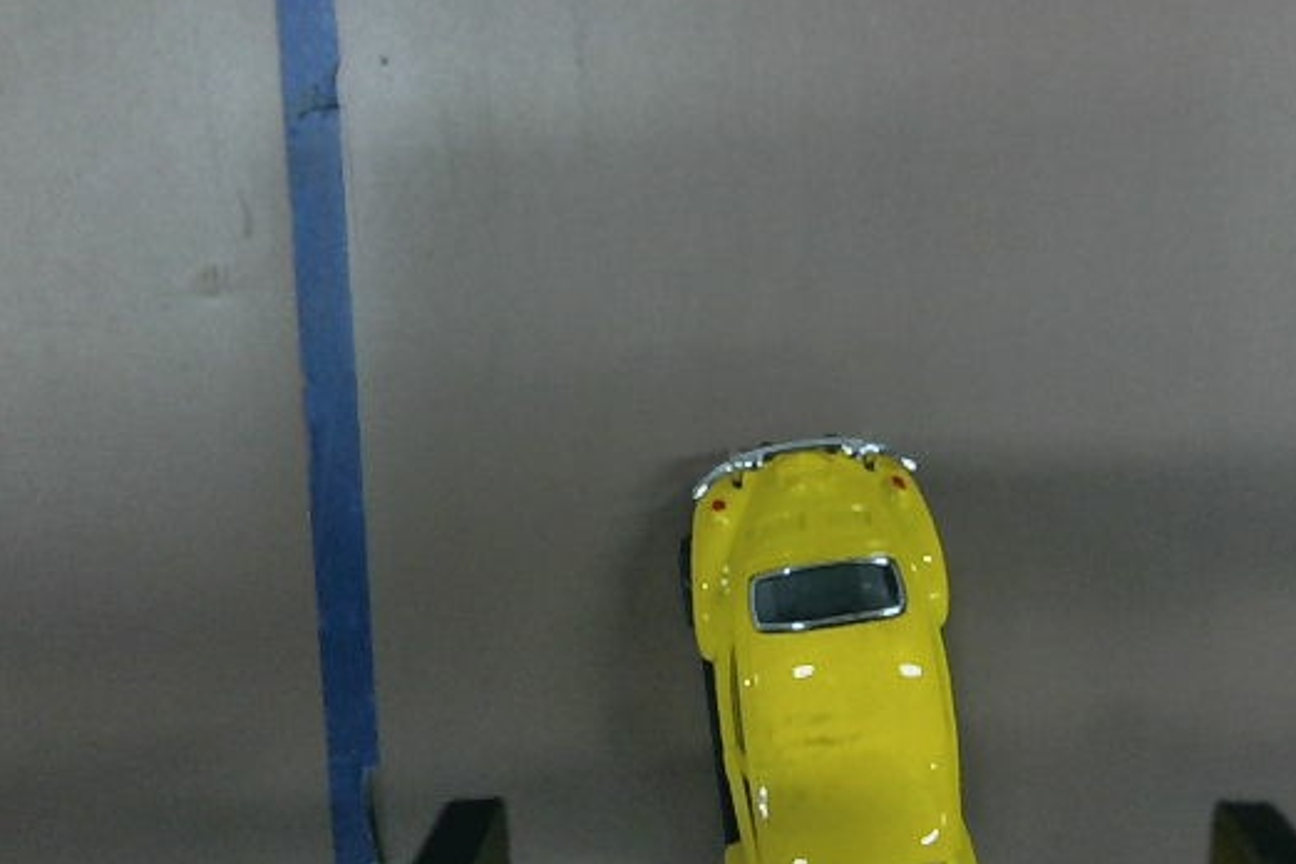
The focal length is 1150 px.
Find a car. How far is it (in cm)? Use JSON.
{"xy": [815, 587], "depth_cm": 19.4}
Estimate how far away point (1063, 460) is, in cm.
22.7
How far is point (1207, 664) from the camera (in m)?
0.234
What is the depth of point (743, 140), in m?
0.216
